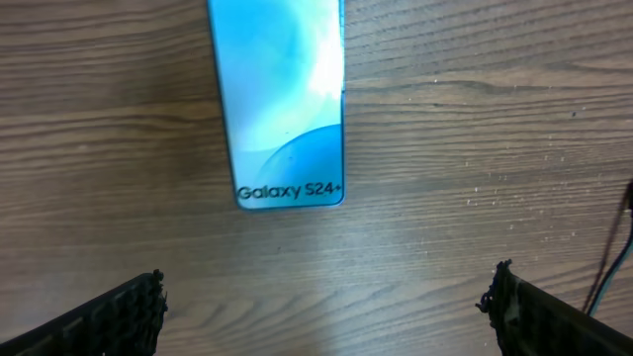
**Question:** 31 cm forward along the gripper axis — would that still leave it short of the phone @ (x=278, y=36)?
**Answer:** No

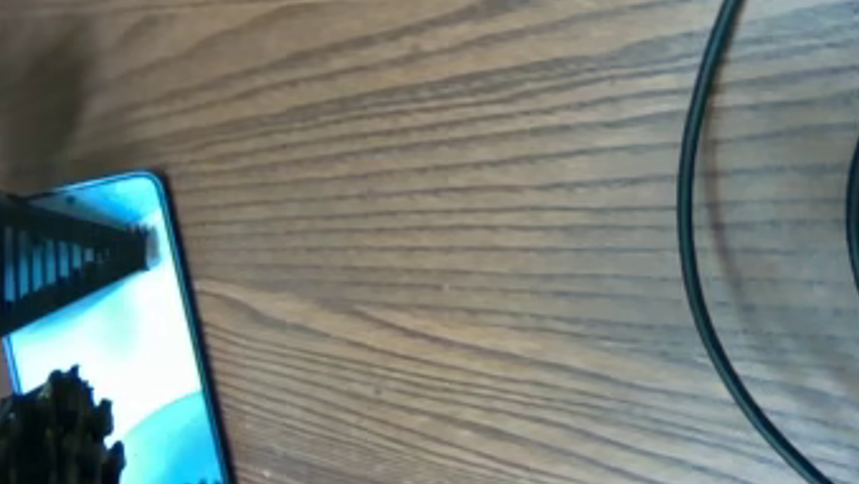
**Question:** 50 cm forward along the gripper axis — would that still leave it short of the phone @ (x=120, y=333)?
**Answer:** No

